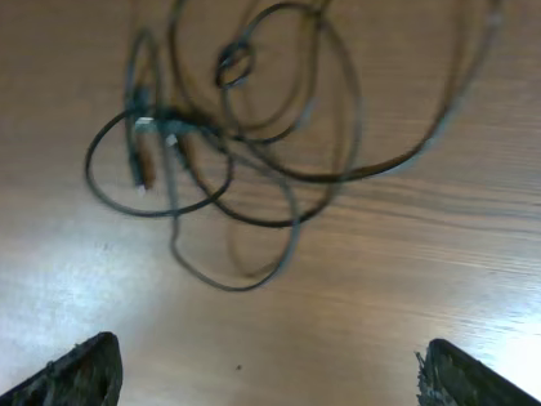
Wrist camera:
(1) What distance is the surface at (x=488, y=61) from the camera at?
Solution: 25.6cm
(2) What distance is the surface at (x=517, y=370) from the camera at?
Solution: 30.1cm
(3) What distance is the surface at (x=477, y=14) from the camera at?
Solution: 25.1cm
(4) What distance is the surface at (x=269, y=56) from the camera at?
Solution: 29.3cm
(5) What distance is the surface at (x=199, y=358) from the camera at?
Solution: 38.2cm
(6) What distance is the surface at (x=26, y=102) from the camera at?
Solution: 36.2cm
